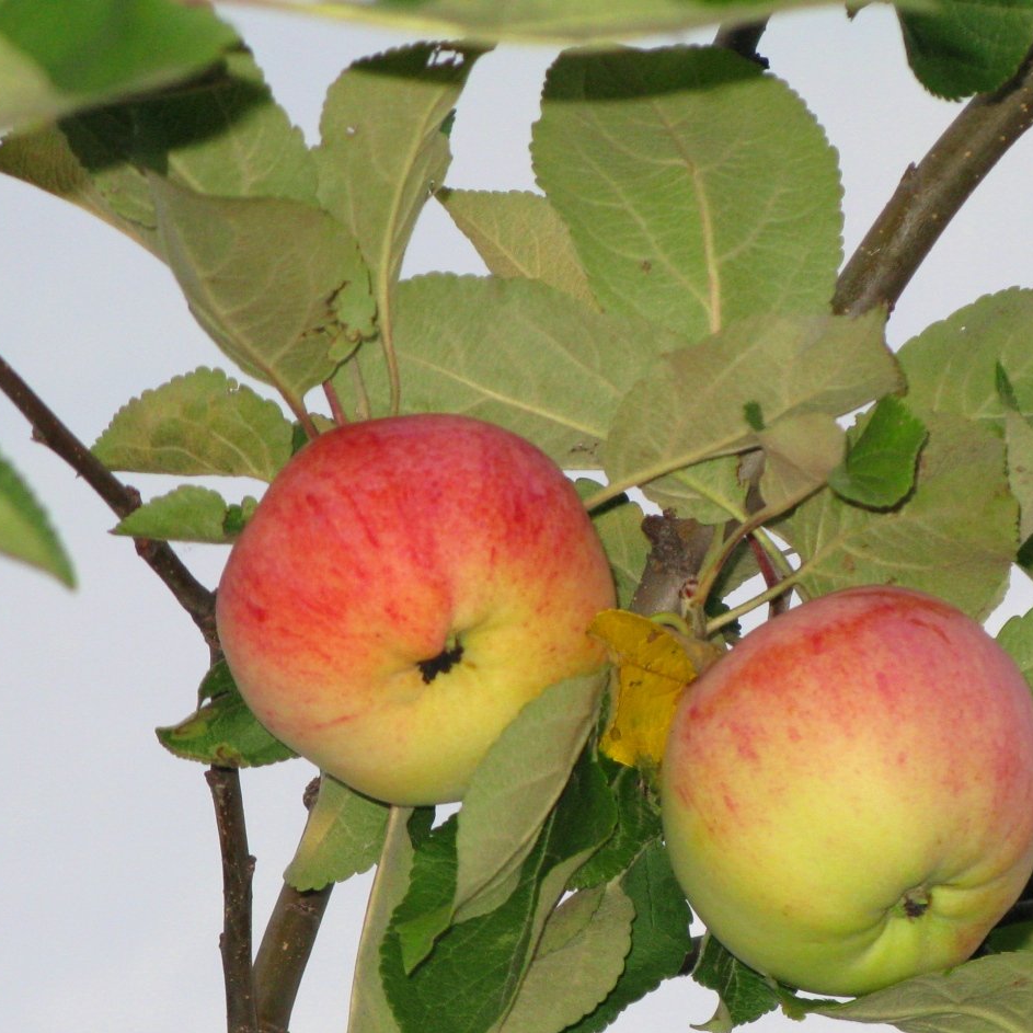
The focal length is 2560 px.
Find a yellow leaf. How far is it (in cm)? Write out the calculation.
Pixel: (645, 683)
Edge pixels: (636, 765), (652, 621)
Size in the image = sqrt((652 - 636)^2 + (765 - 621)^2) = 145 px
Physical size ≈ 2.6 cm
Distance from the camera = focal length * physical size / size in the image = 2560 * 2.6 / 145 = 45.9 cm
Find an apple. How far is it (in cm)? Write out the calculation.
Pixel: (858, 791)
Edge pixels: (759, 966), (955, 609)
Size in the image = sqrt((955 - 759)^2 + (966 - 609)^2) = 407 px
Physical size ≈ 7.2 cm
Distance from the camera = focal length * physical size / size in the image = 2560 * 7.2 / 407 = 45.3 cm
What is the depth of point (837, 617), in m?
0.46
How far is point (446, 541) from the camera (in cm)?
44.5
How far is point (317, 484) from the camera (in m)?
0.45
